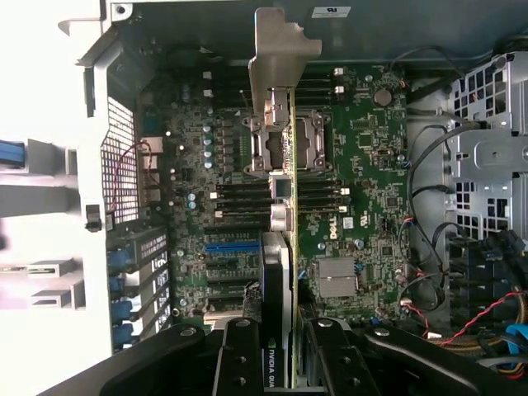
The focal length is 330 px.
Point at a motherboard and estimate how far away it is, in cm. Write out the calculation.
Location: (223, 169)
Opposite edges: (146, 199), (404, 189)
Size in the image = √((404 - 146)² + (199 - 189)²) = 258 px
True size ≈ 29.9 cm
Distance from the camera = focal length × true size / size in the image = 330 × 29.9 / 258 = 38.2 cm
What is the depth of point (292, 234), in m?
0.141
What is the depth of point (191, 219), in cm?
37.8
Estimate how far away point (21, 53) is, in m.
0.382
